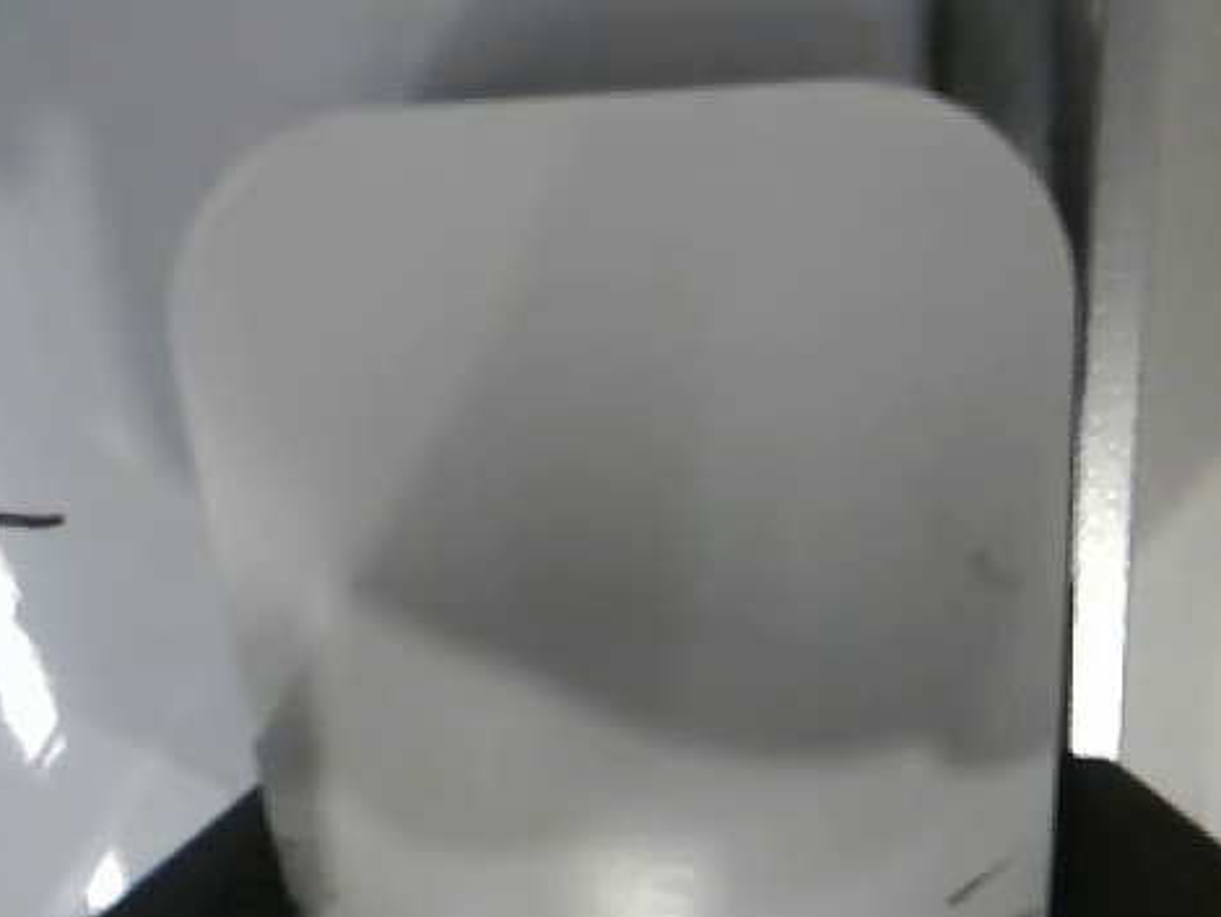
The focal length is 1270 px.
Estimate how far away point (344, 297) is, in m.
0.088
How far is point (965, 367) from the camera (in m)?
0.089
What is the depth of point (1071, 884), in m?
0.104
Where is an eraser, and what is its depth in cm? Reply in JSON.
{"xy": [655, 653], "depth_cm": 9.5}
